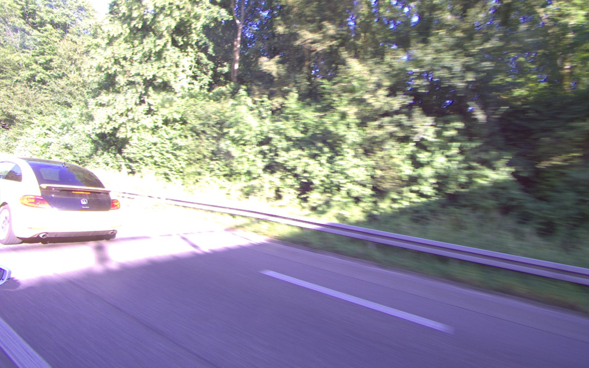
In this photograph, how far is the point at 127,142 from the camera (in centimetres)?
1955

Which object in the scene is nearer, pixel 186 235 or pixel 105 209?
pixel 105 209

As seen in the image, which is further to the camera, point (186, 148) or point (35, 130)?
point (35, 130)

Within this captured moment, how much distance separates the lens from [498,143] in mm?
10867

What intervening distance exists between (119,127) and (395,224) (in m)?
18.6

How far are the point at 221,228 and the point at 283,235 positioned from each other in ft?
8.18

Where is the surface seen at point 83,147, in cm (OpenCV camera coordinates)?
(-1533, -310, 2186)

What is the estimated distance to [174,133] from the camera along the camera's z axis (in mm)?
17491

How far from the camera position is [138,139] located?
19685 mm

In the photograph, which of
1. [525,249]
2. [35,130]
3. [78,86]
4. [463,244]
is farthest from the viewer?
[78,86]

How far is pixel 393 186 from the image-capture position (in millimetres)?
10970

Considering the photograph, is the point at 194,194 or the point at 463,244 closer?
the point at 463,244

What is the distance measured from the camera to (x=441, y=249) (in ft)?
23.6

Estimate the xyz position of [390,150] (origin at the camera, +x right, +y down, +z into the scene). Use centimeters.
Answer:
(353, -150, 1136)

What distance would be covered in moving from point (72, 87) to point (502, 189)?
38.3 meters

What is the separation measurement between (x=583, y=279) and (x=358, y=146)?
756 centimetres

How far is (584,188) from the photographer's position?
8181 mm

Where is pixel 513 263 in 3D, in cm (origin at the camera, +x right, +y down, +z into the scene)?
(466, 147, 648)

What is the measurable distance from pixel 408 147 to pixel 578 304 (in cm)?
692

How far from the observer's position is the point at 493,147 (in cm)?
1106

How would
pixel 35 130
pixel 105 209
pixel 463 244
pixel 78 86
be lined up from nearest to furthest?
pixel 105 209 < pixel 463 244 < pixel 35 130 < pixel 78 86

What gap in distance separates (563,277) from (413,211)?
4697mm

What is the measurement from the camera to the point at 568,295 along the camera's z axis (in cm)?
579
